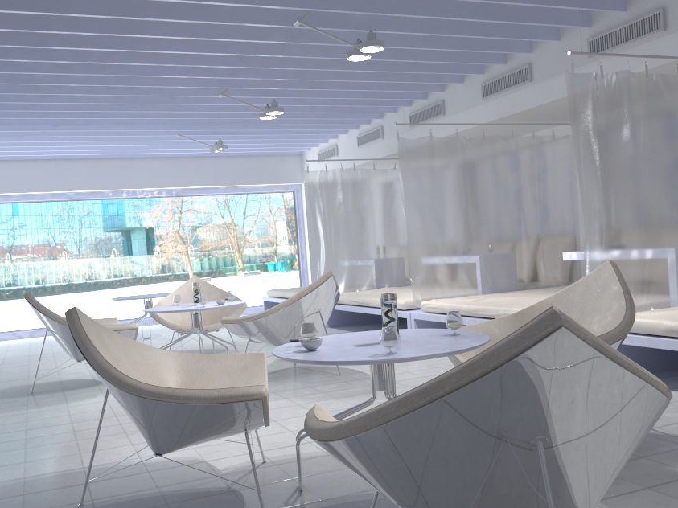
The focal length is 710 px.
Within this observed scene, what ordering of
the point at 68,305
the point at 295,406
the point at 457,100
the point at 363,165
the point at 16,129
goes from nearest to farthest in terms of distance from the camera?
the point at 295,406
the point at 457,100
the point at 16,129
the point at 363,165
the point at 68,305

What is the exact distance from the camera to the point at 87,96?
671 cm

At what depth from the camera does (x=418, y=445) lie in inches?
59.1

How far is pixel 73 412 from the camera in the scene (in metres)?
4.45

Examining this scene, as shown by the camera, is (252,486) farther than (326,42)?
No

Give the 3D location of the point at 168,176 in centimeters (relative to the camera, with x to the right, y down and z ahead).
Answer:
(-251, -114, 1049)

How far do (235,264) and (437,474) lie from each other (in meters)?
11.3

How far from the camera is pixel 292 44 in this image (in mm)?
5670

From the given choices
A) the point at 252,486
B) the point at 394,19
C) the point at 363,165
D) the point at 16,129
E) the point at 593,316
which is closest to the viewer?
the point at 252,486

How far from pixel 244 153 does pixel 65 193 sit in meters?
2.66

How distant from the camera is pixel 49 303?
11.4 metres

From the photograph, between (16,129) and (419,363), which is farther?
(16,129)

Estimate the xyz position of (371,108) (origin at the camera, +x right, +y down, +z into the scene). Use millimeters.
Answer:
(371, -1675, 8285)

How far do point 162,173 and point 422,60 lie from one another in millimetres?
5456

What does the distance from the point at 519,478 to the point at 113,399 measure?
151 inches

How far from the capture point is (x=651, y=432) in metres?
3.12

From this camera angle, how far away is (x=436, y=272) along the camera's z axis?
254 inches

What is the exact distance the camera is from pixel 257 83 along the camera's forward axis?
665 cm

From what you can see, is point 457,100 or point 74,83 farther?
point 457,100

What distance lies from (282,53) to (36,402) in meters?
3.18

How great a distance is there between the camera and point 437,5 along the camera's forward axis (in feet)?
16.4

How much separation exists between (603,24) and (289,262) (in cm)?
841

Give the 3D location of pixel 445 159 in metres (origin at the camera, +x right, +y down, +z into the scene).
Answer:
(0.97, -0.86, 6.54)
